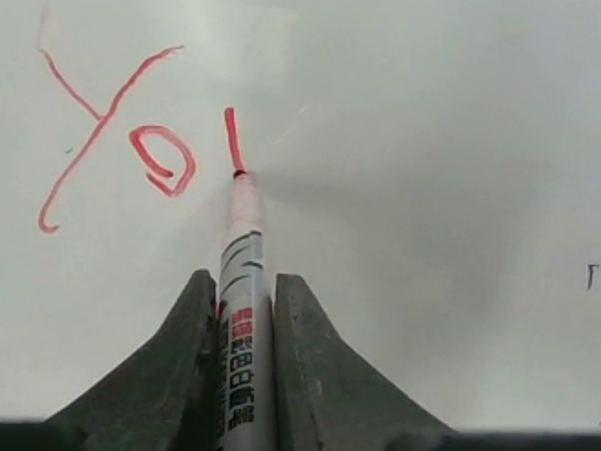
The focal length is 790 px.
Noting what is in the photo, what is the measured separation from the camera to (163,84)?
0.192 metres

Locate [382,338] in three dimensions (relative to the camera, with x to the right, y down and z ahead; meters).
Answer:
(0.022, 0.031, 0.221)

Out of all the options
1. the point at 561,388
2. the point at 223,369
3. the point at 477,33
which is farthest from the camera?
the point at 561,388

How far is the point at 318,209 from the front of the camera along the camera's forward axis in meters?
0.203

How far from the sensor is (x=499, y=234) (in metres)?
0.200

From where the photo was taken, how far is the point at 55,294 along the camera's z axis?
229 millimetres

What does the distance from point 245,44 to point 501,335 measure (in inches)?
4.03

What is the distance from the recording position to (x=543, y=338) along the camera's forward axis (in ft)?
0.700

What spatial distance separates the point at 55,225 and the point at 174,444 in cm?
15.8

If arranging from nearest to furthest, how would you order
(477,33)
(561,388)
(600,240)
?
(477,33)
(600,240)
(561,388)

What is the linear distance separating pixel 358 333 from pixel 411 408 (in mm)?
134

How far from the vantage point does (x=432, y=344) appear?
8.65 inches

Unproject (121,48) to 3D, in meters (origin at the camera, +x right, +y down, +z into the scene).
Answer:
(-0.044, -0.043, 0.189)

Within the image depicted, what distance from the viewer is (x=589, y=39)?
17.3 centimetres

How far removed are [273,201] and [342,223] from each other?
0.019 meters

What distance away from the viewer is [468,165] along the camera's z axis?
0.191 meters

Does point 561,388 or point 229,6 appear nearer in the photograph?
point 229,6

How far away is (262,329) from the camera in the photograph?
0.414ft

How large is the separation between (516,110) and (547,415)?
3.62 inches

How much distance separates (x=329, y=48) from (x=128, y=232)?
0.076m

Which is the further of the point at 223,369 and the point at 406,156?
the point at 406,156

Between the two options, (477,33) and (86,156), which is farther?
(86,156)

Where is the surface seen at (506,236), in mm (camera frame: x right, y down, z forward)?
(51, 3, 199)
